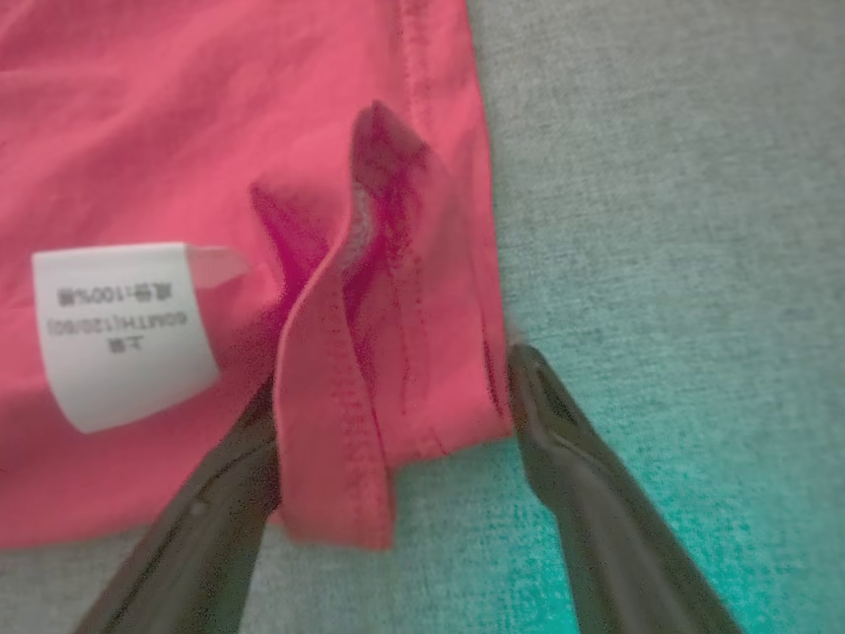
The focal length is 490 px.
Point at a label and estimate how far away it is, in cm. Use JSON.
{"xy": [123, 329], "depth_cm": 7.8}
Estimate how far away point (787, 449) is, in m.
0.088
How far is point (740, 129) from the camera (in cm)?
10.3
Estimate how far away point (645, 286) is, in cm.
9.9
